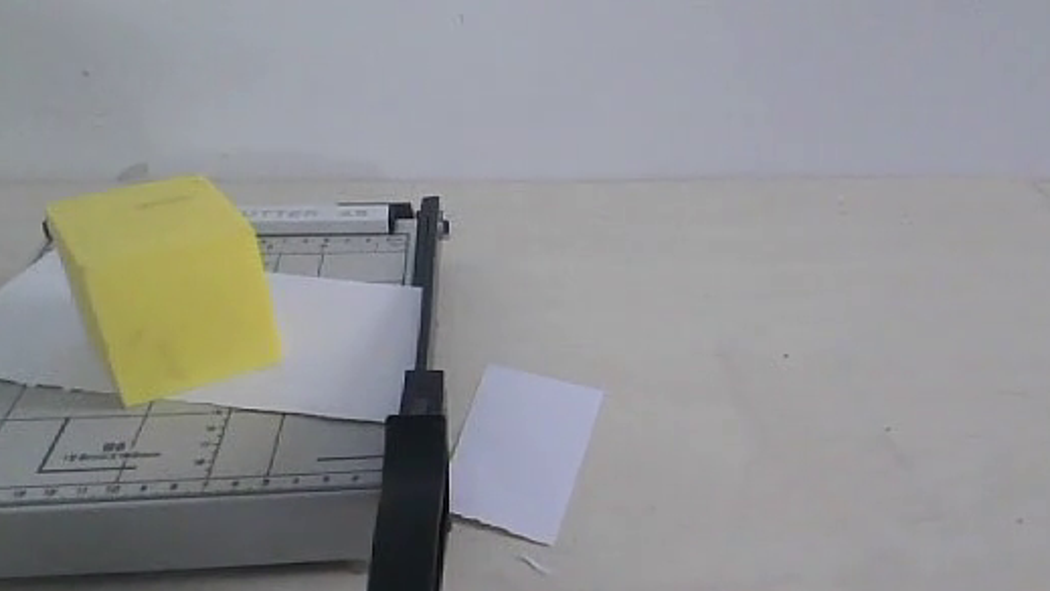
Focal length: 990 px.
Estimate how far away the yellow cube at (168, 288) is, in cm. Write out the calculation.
Physical span ≈ 8.3 cm
Edge pixels: (137, 184), (197, 386)
Span in the image = √((197 - 137)² + (386 - 184)²) = 211 px
Distance = focal length · physical span / span in the image = 990 · 8.3 / 211 = 38.9 cm
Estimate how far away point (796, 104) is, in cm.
66.5
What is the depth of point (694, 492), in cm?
42.0
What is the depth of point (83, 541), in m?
0.351
